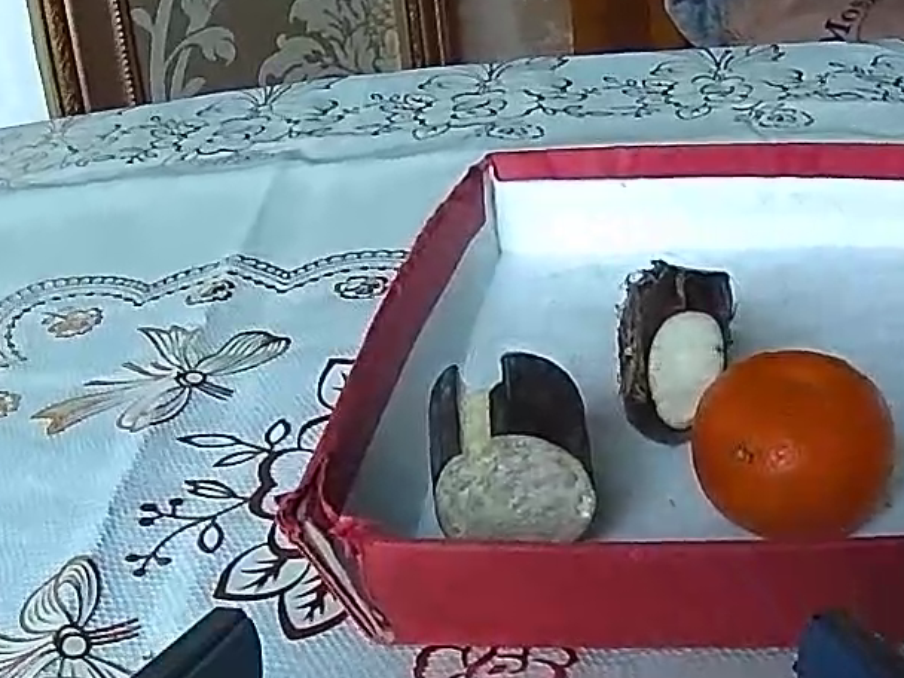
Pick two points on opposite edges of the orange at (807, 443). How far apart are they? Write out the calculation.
Real size ≈ 4.3 cm
Endpoints: (690, 443), (894, 443)
Size in the image = 894 - 690 = 204 px
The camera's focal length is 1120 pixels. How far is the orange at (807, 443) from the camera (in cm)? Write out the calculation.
Depth = focal length · real size / size in the image = 1120 · 4.3 / 204 = 23.6 cm
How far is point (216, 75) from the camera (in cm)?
90.6
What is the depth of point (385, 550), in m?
0.19
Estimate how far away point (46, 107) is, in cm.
80.2
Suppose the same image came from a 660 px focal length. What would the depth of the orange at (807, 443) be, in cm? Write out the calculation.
Depth = focal length · real size / size in the image = 660 · 4.3 / 204 = 13.9 cm
